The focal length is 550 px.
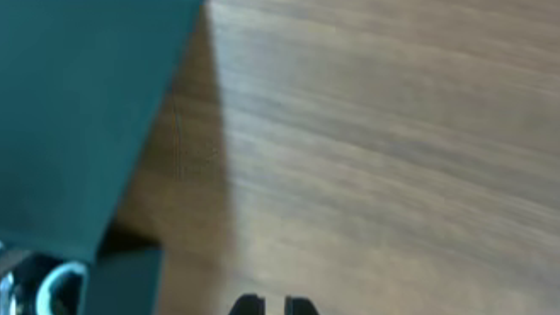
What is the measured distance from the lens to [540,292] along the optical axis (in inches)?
11.99

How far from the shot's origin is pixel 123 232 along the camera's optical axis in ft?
1.210

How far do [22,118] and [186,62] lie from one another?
106mm

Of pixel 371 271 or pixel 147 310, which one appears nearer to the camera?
pixel 371 271

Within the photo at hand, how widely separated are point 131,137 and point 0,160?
0.259 ft

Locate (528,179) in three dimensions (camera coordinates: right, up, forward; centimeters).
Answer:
(13.7, -1.2, 30.6)

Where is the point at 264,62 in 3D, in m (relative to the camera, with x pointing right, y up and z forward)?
(-0.010, 0.060, 0.345)

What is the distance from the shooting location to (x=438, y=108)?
0.318 meters

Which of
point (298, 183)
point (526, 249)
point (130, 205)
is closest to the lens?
point (526, 249)

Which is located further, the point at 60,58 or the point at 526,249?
the point at 60,58

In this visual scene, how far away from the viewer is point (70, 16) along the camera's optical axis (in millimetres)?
370

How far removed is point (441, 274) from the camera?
31.7 centimetres

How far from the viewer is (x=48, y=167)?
12.37 inches

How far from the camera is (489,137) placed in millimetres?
311

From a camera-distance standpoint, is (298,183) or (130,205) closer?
(298,183)

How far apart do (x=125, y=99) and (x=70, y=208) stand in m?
0.073

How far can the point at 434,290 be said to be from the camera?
318 mm

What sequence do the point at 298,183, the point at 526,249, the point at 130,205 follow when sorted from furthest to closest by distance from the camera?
the point at 130,205 → the point at 298,183 → the point at 526,249

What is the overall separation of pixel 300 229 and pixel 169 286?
94mm

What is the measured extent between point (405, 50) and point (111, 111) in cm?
17.9

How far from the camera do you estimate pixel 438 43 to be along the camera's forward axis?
1.045 ft

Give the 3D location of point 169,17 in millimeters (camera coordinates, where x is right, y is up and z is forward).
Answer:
(-73, 92, 359)

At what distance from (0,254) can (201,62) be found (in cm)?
17.7
